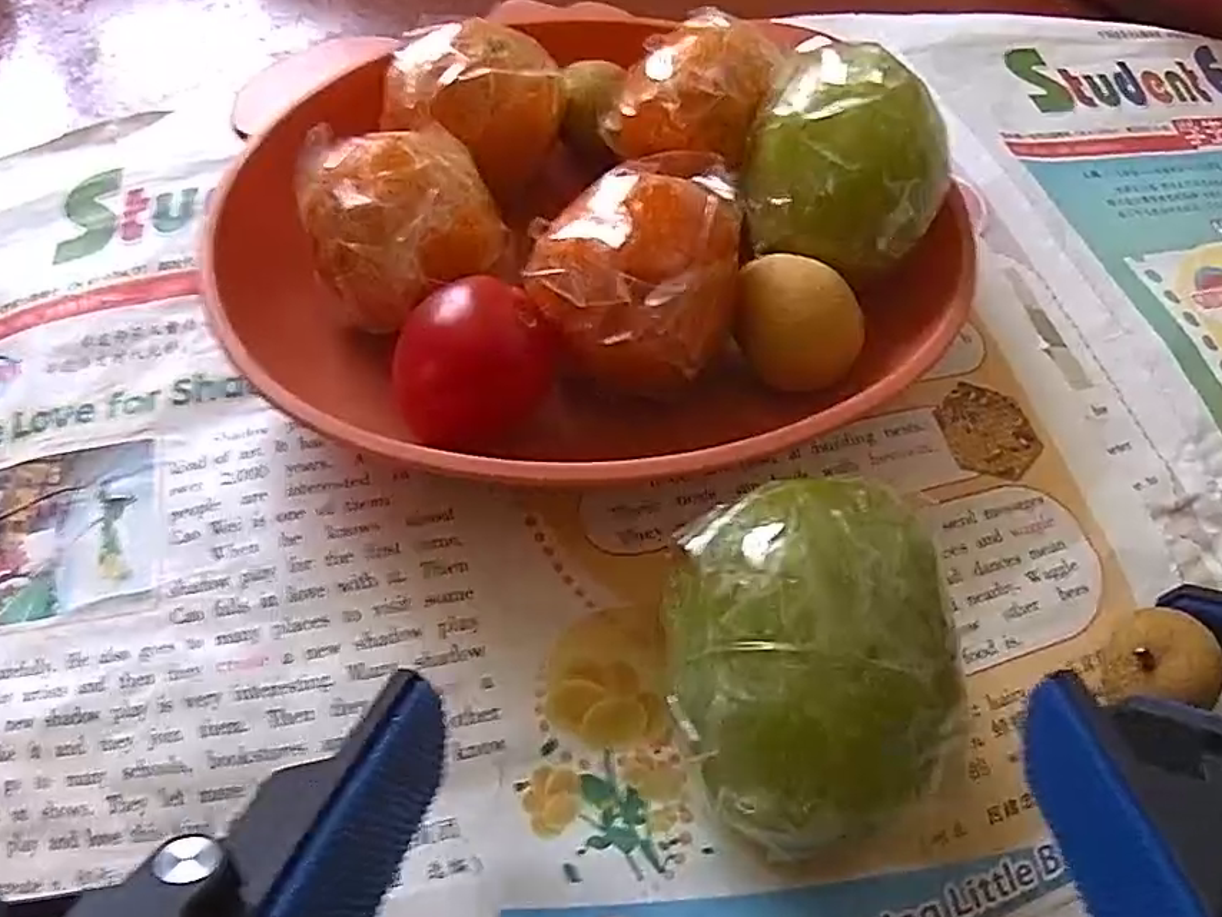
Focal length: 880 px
Operator: Does nudging the red tomato @ (471, 368) on its right side, as the camera sees it, move it farther or closer, relative to the green fruit @ (813, 658)?
Robot: farther
Operator: Which direction word would guide someone correctly about where the green fruit @ (813, 658) is relative to the red tomato @ (471, 368), right or left?
Robot: right
Operator: In a Cartesian frame with y pointing up over the image, would subtracting the y of the green fruit @ (813, 658) from the y of the red tomato @ (471, 368) give a negative or positive number?
Robot: positive
Operator: In a y-up frame laid over the photo, is the y component of the offset vector from the green fruit @ (813, 658) toward the red tomato @ (471, 368) positive or negative?
Robot: positive
Operator: If something struck the orange plate @ (272, 315) on its left as seen in the photo, would the orange plate @ (272, 315) move toward the middle or the edge of the frame?
Robot: the middle
